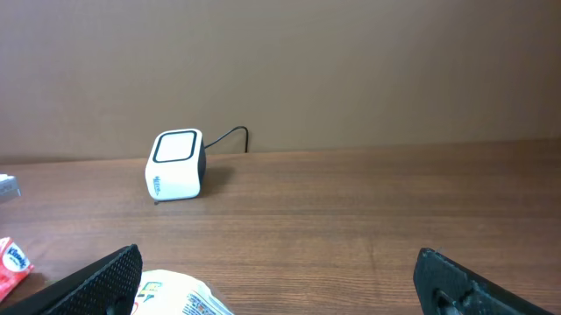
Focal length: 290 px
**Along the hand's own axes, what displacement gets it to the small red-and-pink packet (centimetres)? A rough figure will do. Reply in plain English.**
Travel 32 centimeters left, 19 centimeters down and 18 centimeters forward.

